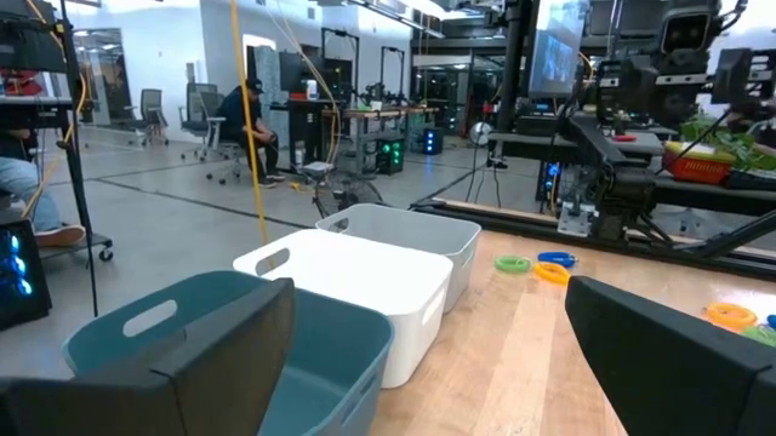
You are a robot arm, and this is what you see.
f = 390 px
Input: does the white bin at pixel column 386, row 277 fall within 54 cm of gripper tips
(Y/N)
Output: Y
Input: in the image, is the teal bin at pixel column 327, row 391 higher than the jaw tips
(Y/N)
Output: N
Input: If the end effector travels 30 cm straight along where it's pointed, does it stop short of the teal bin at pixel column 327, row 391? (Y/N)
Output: N
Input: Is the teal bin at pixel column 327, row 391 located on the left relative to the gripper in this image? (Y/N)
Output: Y
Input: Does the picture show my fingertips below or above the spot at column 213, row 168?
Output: below
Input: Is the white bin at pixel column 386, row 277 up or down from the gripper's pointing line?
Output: down
